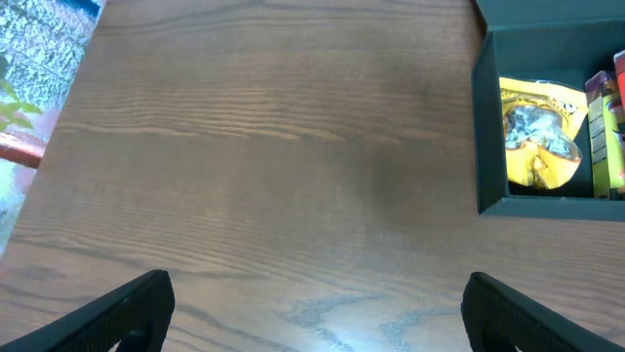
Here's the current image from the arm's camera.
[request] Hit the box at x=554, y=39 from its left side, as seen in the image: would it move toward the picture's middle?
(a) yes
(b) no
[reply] (b) no
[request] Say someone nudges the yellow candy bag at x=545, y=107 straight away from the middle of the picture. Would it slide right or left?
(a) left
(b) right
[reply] (b) right
